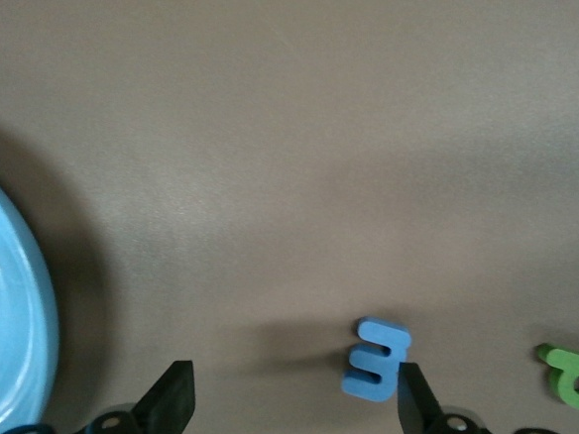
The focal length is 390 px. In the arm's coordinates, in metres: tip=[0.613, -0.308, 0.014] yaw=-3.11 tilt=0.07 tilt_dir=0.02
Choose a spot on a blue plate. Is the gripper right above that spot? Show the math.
Blue plate: pixel (29, 317)
Going straight down, the gripper lands at: (300, 370)
Gap right in the image ≈ -0.119 m
Gap up in the image ≈ 0.030 m
Image right, in the arm's axes = (cos(yaw), sin(yaw)) = (cos(-3.11), sin(-3.11)) = (-1.000, -0.032)
Image up, in the arm's axes = (-sin(yaw), cos(yaw)) = (0.032, -1.000)
Move = gap right * image right + gap up * image up = -0.119 * (-1.000, -0.032) + 0.030 * (0.032, -1.000) = (0.120, -0.026) m
Goal = tip + move = (0.613, -0.308) + (0.120, -0.026) = (0.733, -0.334) m
Distance to move = sqrt(0.120^2 + (-0.026)^2) = 0.123 m
Lined up (within 0.02 m)? 0.123 >= 0.02, so no
